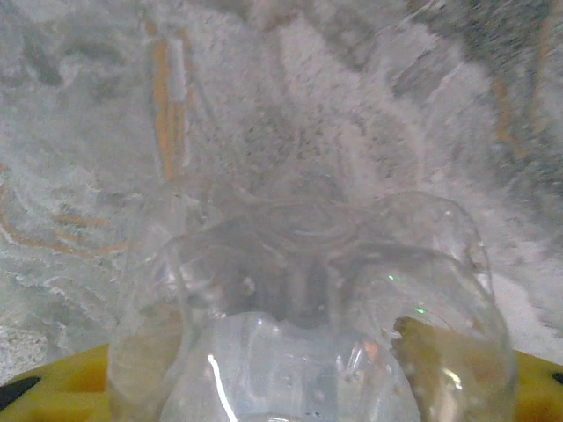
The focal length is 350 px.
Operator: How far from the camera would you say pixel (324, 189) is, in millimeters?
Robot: about 119 millimeters
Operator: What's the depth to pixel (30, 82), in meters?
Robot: about 0.112 meters
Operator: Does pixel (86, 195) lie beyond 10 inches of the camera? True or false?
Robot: false
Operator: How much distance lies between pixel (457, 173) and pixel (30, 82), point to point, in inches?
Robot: about 5.7 inches
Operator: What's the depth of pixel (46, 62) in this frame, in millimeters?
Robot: about 110 millimeters
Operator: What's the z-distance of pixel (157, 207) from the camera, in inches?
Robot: about 4.7 inches
